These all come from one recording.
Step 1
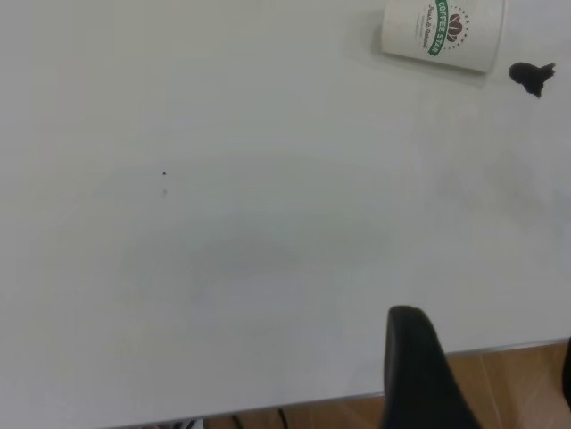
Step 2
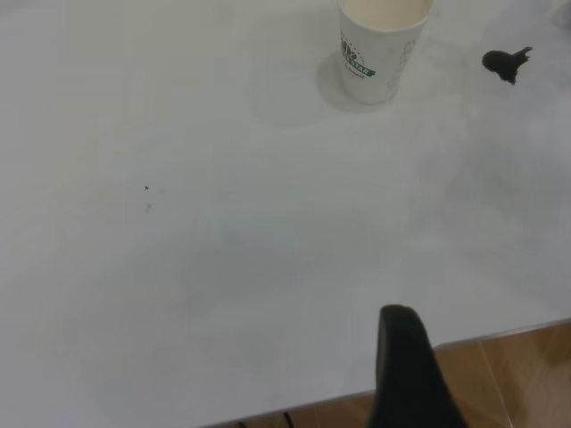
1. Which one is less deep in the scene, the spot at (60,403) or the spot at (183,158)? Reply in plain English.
For the spot at (60,403) versus the spot at (183,158), closer to the camera is the spot at (60,403).
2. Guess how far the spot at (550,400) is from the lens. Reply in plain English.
The z-distance from the camera to the spot at (550,400) is 145.9 cm.
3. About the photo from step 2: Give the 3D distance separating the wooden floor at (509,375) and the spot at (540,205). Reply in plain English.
In the real scene, the wooden floor at (509,375) and the spot at (540,205) are separated by 111.2 cm, point to point.
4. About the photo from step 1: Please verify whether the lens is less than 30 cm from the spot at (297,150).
no
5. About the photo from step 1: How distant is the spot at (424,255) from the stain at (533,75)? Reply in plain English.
Between the stain at (533,75) and the spot at (424,255), the distance is 24.9 cm.
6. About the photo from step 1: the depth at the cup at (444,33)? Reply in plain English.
The scene depth at the cup at (444,33) is 54.3 cm.
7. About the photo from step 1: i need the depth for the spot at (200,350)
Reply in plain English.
From where the picture was taken, the spot at (200,350) is about 47.2 cm away.
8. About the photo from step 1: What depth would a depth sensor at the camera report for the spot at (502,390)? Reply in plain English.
The spot at (502,390) is at a depth of 148.8 cm.
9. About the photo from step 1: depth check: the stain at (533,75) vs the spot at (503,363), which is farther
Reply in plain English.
When the stain at (533,75) and the spot at (503,363) are compared by camera distance, the farther is the spot at (503,363).
